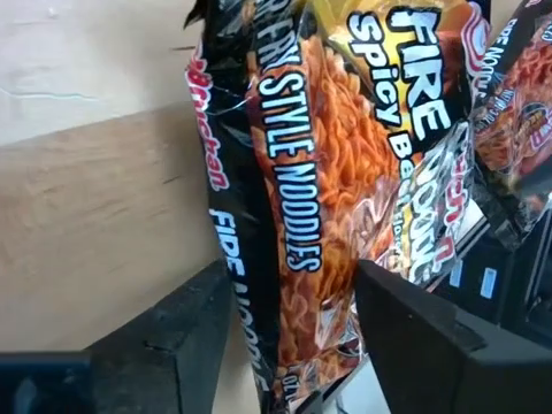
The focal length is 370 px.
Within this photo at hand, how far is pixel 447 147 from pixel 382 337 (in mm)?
61

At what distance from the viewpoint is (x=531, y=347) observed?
6.2cm

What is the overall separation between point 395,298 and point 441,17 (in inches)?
2.92

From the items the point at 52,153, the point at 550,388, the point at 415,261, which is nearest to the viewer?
the point at 550,388

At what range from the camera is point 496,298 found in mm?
496

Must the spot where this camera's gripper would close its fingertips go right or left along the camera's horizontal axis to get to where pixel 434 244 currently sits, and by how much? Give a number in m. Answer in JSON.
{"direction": "right", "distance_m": 0.047}

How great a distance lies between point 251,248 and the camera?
0.089m

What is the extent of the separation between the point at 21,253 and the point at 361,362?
0.104 meters

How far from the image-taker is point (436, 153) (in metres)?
0.110

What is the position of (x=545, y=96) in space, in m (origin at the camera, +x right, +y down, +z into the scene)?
(0.127, -0.052, 0.181)

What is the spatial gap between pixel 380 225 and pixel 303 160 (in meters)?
0.033

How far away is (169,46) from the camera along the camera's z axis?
0.273ft

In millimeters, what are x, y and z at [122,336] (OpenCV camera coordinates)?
(-26, 22, 61)

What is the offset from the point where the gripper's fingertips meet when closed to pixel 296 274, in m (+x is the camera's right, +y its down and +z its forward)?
(0.000, -0.004, -0.019)

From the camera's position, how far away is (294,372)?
10.2 cm

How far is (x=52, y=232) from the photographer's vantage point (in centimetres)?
7.5

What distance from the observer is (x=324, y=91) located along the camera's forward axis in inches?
3.26

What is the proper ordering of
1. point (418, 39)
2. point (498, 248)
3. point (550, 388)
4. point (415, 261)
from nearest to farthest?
point (550, 388) → point (418, 39) → point (415, 261) → point (498, 248)

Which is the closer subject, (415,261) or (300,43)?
(300,43)

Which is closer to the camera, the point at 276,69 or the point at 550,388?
the point at 550,388

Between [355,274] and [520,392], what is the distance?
5.6 centimetres

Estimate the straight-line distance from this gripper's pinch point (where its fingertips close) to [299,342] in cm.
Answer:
2.0

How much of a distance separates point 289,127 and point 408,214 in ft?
0.163

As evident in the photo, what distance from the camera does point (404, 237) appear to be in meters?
0.112

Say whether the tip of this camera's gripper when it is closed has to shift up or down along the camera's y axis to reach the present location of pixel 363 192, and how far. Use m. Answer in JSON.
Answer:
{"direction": "up", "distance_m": 0.024}

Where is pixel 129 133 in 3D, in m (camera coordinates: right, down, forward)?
(-0.033, -0.016, 0.082)

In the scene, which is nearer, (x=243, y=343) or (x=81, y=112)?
(x=81, y=112)
